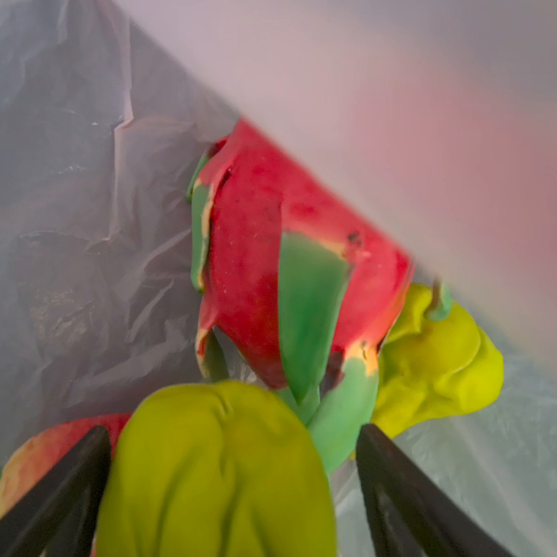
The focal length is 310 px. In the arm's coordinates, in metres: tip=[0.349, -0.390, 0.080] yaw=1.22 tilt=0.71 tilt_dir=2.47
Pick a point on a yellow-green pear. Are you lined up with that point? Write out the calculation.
Yellow-green pear: at (215, 476)
Where the gripper would land if it went straight down: (232, 452)
Offset right in the image ≈ -0.009 m
Offset up in the image ≈ 0.001 m
Image right, in the arm's axes = (cos(yaw), sin(yaw)) = (cos(1.22), sin(1.22)) = (0.344, 0.939)
Image up, in the arm's axes = (-sin(yaw), cos(yaw)) = (-0.939, 0.344)
Move = offset right × image right + offset up × image up = -0.009 × (0.344, 0.939) + 0.001 × (-0.939, 0.344) = (-0.004, -0.008) m
Goal = tip + move = (0.349, -0.390) + (-0.004, -0.008) = (0.345, -0.398) m
Length of the move = √((-0.004)² + (-0.008)²) = 0.009 m
Lined up (within 0.02 m)? 0.009 < 0.02, so yes
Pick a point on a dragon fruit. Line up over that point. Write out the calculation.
Dragon fruit: at (255, 270)
Where the gripper would land if it went straight down: (232, 452)
Offset right in the image ≈ 0.007 m
Offset up in the image ≈ 0.053 m
Image right, in the arm's axes = (cos(yaw), sin(yaw)) = (cos(1.22), sin(1.22)) = (0.344, 0.939)
Image up, in the arm's axes = (-sin(yaw), cos(yaw)) = (-0.939, 0.344)
Move = offset right × image right + offset up × image up = 0.007 × (0.344, 0.939) + 0.053 × (-0.939, 0.344) = (-0.047, 0.025) m
Goal = tip + move = (0.349, -0.390) + (-0.047, 0.025) = (0.302, -0.365) m
Length of the move = √((-0.047)² + 0.025²) = 0.053 m
Lined up before the move (within 0.02 m)? 0.053 ≥ 0.02, so no
